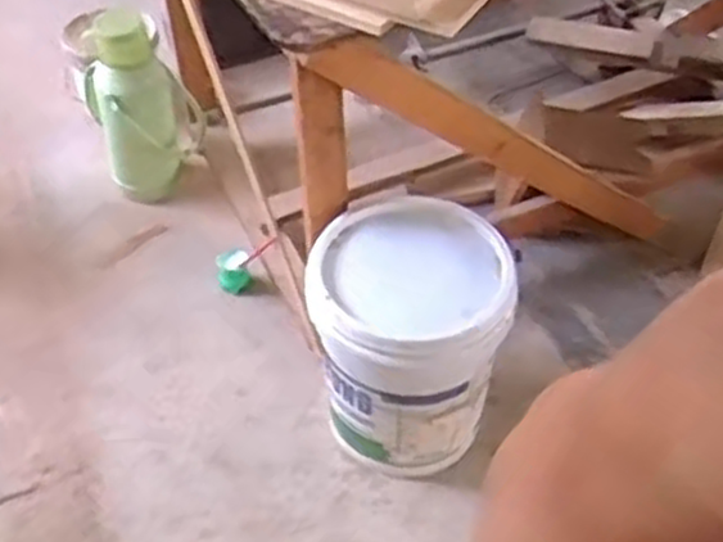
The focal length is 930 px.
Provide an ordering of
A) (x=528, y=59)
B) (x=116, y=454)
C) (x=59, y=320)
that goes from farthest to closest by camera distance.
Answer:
(x=528, y=59), (x=59, y=320), (x=116, y=454)

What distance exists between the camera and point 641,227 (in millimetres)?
1884

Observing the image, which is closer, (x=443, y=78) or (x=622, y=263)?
(x=622, y=263)

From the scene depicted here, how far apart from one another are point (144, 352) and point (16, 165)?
0.632m

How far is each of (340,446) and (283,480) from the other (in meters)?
0.111

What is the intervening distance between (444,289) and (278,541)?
1.562 feet

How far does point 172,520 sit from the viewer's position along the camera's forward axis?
1527 millimetres

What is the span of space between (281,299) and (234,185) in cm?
32.4

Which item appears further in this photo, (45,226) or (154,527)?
(45,226)

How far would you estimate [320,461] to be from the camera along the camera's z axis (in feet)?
5.164

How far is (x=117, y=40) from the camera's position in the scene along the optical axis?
1761 mm

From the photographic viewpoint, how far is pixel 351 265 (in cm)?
144.8

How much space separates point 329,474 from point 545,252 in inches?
26.23

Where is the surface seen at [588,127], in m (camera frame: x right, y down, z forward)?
(0.438, -0.276, 1.789)

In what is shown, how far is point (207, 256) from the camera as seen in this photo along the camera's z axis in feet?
6.245

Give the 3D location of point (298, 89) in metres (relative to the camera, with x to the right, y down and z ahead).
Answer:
(-0.087, -0.251, 1.290)

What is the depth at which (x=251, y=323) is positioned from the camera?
1.760 meters

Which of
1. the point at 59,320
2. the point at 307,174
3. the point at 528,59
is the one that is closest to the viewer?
the point at 307,174

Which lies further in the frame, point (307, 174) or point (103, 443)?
point (103, 443)

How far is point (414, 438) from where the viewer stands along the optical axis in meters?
1.459

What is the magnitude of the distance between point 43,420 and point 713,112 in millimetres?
1490

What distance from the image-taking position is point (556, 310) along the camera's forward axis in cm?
175.5

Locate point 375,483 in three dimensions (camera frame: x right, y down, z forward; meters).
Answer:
(0.023, 0.348, 1.533)
